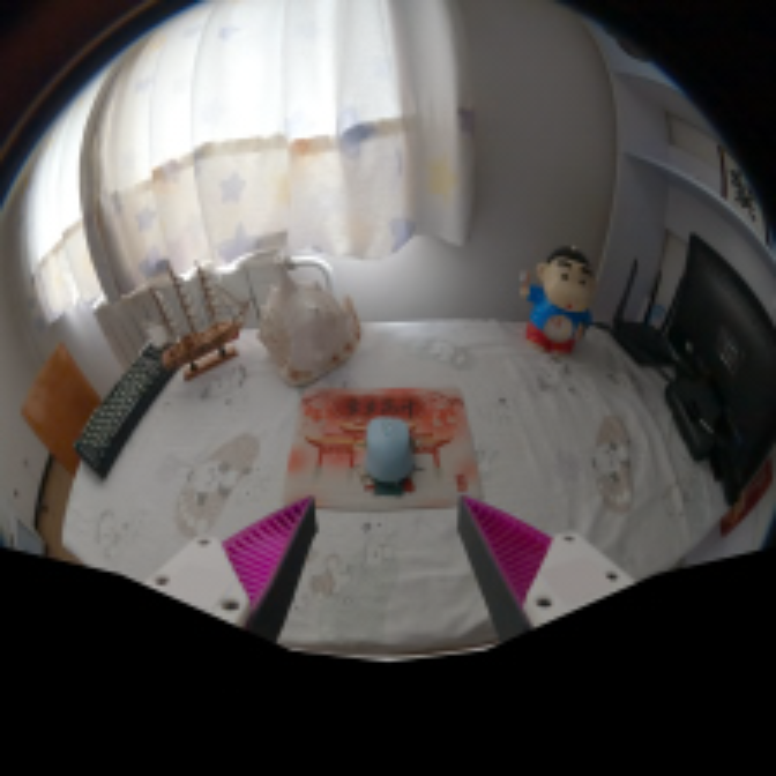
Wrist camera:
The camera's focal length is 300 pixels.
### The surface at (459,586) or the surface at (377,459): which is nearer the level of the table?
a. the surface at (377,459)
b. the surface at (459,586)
b

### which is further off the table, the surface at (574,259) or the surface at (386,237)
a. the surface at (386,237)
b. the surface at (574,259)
b

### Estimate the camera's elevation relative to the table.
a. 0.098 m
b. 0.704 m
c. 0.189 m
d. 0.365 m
d

